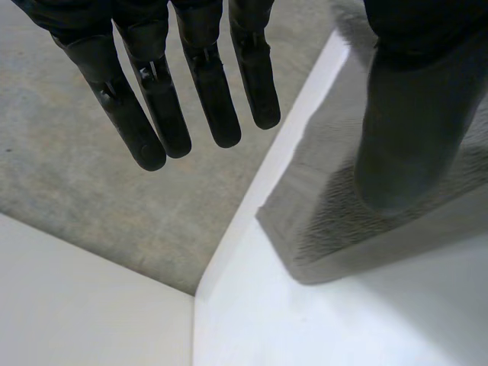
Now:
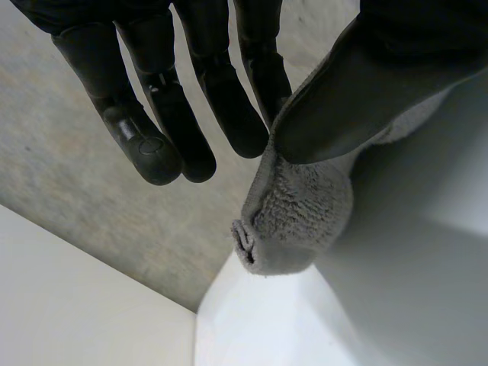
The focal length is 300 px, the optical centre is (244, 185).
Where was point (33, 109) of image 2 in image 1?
[9, 109]
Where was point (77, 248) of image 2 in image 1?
[71, 245]
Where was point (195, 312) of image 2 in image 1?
[193, 295]
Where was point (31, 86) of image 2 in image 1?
[3, 86]
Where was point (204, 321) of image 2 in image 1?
[201, 302]
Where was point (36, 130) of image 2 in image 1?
[15, 131]
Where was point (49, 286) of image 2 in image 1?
[45, 283]
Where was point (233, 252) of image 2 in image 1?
[225, 235]
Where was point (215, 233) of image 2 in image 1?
[205, 218]
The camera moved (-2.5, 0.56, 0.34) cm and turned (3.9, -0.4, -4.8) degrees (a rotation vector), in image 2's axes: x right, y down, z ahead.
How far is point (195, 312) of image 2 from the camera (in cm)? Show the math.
In image 1: (193, 295)
Lens distortion: small
Corrected for the turn = (193, 295) rotated by (-3.9, 0.4, 4.8) degrees = (184, 314)
Parallax in x = 184 - 195 = -11 px
Pixels from centre = 184 - 244 = -60 px
Depth = (focal length * move right - pixels from centre * move ahead) / parallax = (300 * (-2.5) - (-60) * 0.34) / (-11) = (-750 - (-20.4)) / (-11) = -729.6 / (-11) = 66.3 cm
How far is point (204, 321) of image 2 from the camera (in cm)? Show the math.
In image 1: (201, 302)
Lens distortion: small
Corrected for the turn = (201, 302) rotated by (-3.9, 0.4, 4.8) degrees = (191, 322)
Parallax in x = 191 - 204 = -13 px
Pixels from centre = 191 - 244 = -53 px
Depth = (focal length * move right - pixels from centre * move ahead) / parallax = (300 * (-2.5) - (-53) * 0.34) / (-13) = (-750 - (-18.02)) / (-13) = -731.98 / (-13) = 56.3 cm
